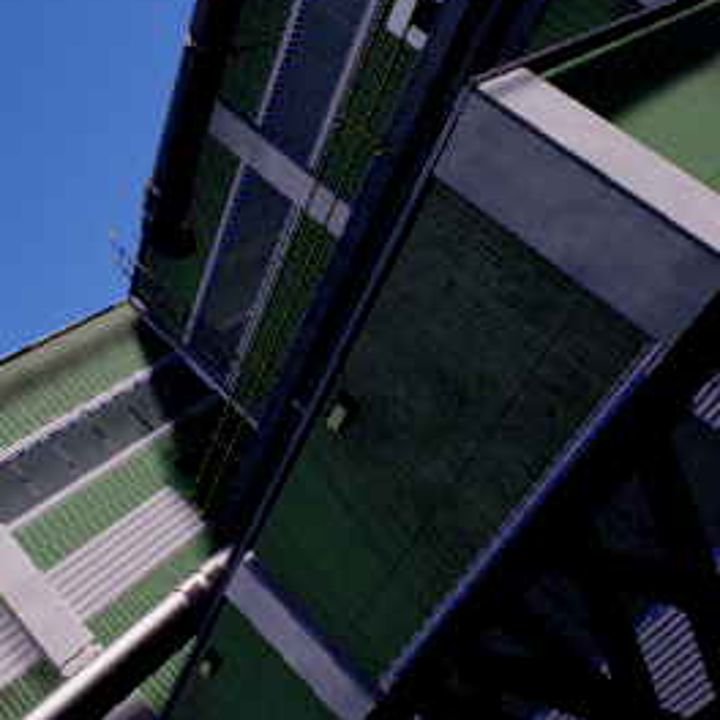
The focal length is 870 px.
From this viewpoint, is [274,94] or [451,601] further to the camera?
[274,94]

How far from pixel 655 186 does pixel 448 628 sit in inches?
188

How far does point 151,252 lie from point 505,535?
17.6 metres

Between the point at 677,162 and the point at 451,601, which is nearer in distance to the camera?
the point at 677,162

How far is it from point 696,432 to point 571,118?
9.81 feet

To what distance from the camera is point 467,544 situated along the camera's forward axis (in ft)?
33.7

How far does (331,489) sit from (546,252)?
4.86 meters

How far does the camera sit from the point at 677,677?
9.28 m

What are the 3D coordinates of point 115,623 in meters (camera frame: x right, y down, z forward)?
(-5.43, 5.63, 20.28)

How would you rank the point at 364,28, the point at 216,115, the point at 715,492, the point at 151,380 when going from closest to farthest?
the point at 715,492 < the point at 364,28 < the point at 216,115 < the point at 151,380

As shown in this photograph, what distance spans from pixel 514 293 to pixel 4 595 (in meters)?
15.5

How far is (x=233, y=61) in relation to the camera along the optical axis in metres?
19.9

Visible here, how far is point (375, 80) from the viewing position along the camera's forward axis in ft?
58.2

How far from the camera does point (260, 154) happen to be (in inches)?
801

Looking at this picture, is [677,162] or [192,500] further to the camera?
[192,500]

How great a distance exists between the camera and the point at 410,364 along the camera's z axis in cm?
958

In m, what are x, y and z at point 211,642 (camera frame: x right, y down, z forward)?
(-2.42, 4.41, 14.90)

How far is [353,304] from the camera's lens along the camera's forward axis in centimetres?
1850

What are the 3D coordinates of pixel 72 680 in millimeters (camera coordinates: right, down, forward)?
(-5608, 6034, 17934)

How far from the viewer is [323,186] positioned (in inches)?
773

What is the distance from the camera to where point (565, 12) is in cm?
1475

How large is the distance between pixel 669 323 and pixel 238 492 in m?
15.3

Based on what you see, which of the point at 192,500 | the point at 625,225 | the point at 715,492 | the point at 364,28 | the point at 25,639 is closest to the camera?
the point at 625,225
